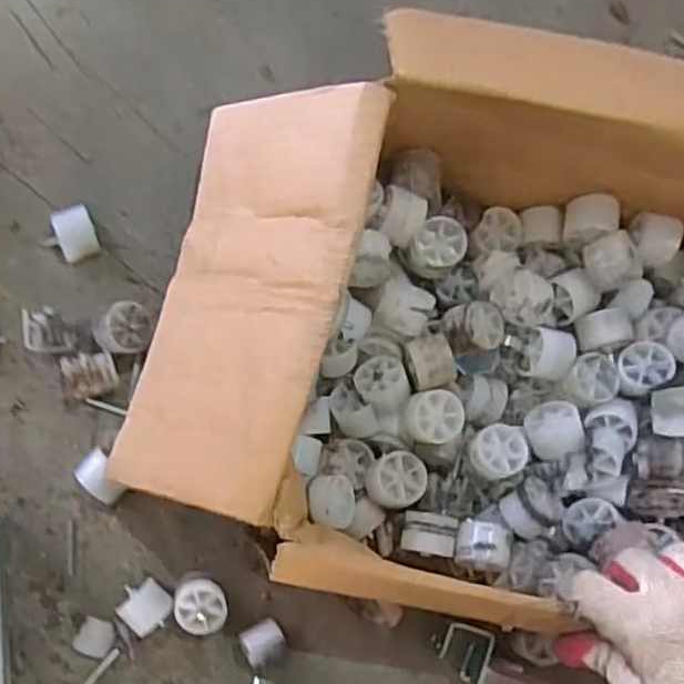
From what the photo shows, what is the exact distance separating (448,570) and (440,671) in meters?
0.082

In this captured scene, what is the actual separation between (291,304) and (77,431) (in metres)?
0.186

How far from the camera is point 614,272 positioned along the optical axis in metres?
0.522

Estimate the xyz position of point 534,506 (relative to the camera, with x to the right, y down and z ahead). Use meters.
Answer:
(0.123, 0.109, 0.483)

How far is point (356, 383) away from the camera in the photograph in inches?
19.68

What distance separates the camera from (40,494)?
477 millimetres

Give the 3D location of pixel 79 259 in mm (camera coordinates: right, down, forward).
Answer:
(-189, -57, 515)

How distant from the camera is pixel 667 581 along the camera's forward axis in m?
0.387

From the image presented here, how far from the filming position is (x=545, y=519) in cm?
48.1

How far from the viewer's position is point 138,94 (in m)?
0.561

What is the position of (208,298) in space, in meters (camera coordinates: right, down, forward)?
(-0.087, -0.026, 0.472)

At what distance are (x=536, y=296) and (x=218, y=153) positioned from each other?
9.11 inches

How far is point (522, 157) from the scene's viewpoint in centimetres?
52.6

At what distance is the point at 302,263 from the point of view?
1.466ft

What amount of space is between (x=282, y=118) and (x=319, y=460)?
0.716ft

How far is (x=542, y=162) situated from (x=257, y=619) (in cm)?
36.4

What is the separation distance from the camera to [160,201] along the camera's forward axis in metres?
0.542

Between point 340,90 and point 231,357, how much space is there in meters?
0.167
